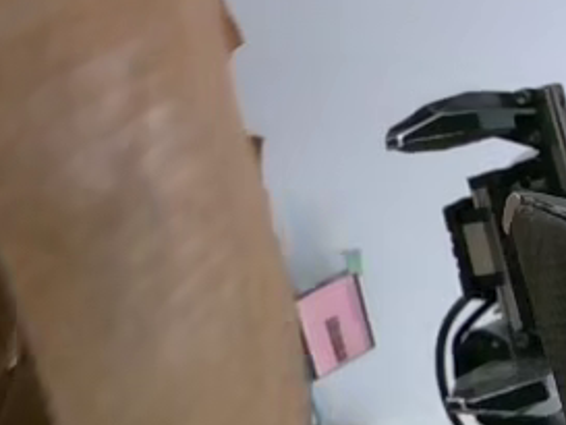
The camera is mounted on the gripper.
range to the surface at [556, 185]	30 cm.
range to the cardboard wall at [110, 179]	9 cm.
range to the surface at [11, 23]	8 cm.
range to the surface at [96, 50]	9 cm.
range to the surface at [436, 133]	31 cm.
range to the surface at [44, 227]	8 cm.
